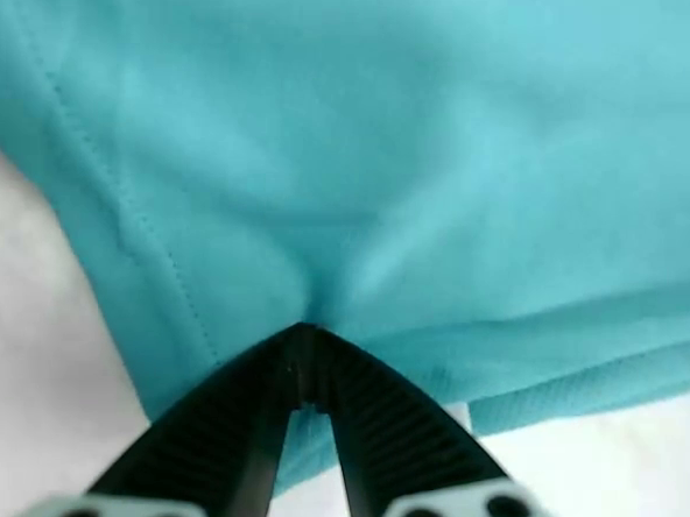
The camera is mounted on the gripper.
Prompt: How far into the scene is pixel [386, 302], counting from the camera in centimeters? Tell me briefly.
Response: It's about 12.4cm away.

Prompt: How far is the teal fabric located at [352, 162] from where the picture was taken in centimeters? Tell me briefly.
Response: The teal fabric located at [352, 162] sits about 11.3cm away.

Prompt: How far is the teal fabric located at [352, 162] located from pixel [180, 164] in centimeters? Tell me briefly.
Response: Best guess: 3.6cm.

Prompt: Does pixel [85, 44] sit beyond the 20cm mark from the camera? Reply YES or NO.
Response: NO

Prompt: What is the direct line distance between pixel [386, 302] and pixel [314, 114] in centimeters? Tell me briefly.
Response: Roughly 4.5cm in a straight line.

